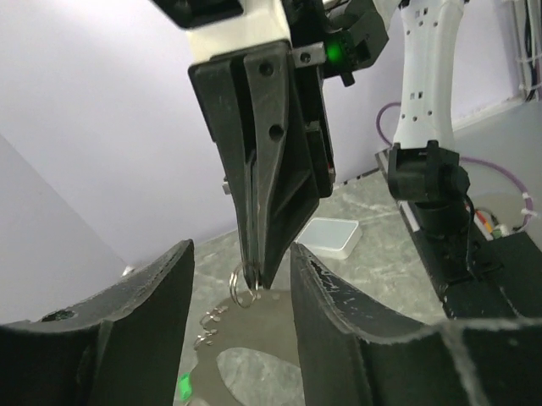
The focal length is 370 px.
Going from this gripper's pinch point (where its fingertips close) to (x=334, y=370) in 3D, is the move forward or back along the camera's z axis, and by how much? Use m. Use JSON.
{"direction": "back", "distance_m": 0.075}

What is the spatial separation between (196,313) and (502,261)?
493mm

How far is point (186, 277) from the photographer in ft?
0.458

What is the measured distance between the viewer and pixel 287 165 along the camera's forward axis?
218 millimetres

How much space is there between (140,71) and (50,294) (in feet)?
1.649

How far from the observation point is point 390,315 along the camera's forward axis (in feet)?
0.259

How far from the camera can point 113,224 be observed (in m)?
0.917

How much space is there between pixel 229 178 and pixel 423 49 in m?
0.370

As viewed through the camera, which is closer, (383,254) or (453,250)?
(453,250)

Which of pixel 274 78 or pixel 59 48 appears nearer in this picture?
pixel 274 78

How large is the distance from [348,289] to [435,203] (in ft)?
1.431

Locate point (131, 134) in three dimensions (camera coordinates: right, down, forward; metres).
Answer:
(-0.302, -0.149, 0.779)

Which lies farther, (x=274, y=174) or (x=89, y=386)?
(x=274, y=174)

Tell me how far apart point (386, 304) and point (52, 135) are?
0.759 meters

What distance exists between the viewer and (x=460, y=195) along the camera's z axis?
18.12 inches

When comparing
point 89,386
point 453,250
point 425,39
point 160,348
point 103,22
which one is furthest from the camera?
point 103,22

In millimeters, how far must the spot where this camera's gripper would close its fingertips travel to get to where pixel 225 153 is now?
71

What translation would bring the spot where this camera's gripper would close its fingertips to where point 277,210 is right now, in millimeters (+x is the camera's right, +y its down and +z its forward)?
(15, -14, 52)

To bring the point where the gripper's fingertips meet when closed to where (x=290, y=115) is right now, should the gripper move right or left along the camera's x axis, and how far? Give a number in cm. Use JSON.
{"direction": "right", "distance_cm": 2.3}

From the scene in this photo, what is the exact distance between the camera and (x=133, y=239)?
94.3 cm

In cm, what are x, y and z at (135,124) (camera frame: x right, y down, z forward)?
(-28.8, -16.7, 76.7)

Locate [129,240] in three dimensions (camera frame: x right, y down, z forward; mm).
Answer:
(-372, 99, 946)

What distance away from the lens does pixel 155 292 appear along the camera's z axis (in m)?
0.096

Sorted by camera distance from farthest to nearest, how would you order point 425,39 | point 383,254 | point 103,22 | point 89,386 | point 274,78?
point 103,22 → point 383,254 → point 425,39 → point 274,78 → point 89,386

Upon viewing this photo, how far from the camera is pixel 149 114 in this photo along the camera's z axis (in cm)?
75.4

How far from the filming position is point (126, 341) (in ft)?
0.245

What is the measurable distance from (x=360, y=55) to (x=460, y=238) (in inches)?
12.28
